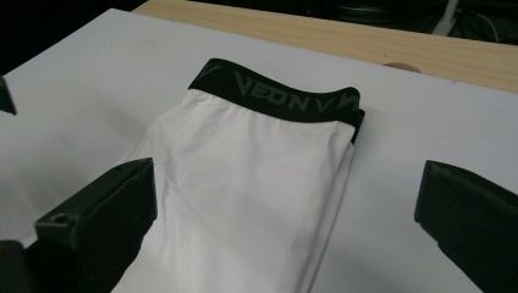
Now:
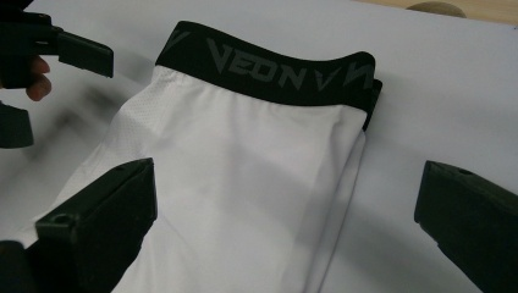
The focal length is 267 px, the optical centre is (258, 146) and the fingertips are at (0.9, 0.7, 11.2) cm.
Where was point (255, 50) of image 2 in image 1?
[271, 83]
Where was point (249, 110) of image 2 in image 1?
[265, 124]
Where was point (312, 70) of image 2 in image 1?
[313, 98]
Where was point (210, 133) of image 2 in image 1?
[232, 141]
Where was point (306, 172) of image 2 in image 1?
[309, 170]
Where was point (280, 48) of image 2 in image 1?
[288, 84]
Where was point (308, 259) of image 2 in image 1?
[308, 244]
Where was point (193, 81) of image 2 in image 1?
[221, 101]
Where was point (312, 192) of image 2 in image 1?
[314, 186]
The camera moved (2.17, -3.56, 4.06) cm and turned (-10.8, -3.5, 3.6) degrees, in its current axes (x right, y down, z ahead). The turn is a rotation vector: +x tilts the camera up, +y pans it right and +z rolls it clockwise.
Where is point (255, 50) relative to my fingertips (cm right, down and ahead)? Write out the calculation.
Match in image 1: (271, 83)
Lens distortion: small
Corrected for the turn = (271, 83) rotated by (10.8, 3.5, -3.6) degrees = (283, 25)
Shift in x = 283 - 255 = 28 px
Pixels from centre = 283 - 258 = 25 px
Depth = (focal length * move right - pixels from centre * move ahead) / shift = (267 * 2.17 - 25 * 4.06) / 28 = (579.39 - 101.5) / 28 = 477.89 / 28 = 17.1 cm
Right of the camera = (x - centre x) * depth / focal length = (255 - 258) * 17.1 / 267 = -0.2 cm
Down from the camera = (y - centre y) * depth / focal length = (50 - 146) * 17.1 / 267 = -6.1 cm
Offset = (right, down, depth) - fingertips = (-0.2, -6.1, 17.1) - (0.9, 0.7, 11.2) = (-1.1, -6.8, 5.9) cm
Would closing now pinch that exact spot? no
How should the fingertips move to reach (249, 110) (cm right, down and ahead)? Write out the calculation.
Match in image 1: (265, 124)
Lens distortion: small
Corrected for the turn = (265, 124) rotated by (10.8, 3.5, -3.6) degrees = (279, 71)
Shift in y = 71 - 110 = -39 px
Pixels from centre = 71 - 146 = -75 px
Depth = (focal length * move down - pixels from centre * move ahead) / shift = (267 * (-3.56) - (-75) * 4.06) / (-39) = (-950.52 - (-304.5)) / (-39) = -646.02 / (-39) = 16.6 cm
Right of the camera = (x - centre x) * depth / focal length = (249 - 258) * 16.6 / 267 = -0.6 cm
Down from the camera = (y - centre y) * depth / focal length = (110 - 146) * 16.6 / 267 = -2.2 cm
Offset = (right, down, depth) - fingertips = (-0.6, -2.2, 16.6) - (0.9, 0.7, 11.2) = (-1.5, -2.9, 5.4) cm
Would closing now pinch that exact spot? no
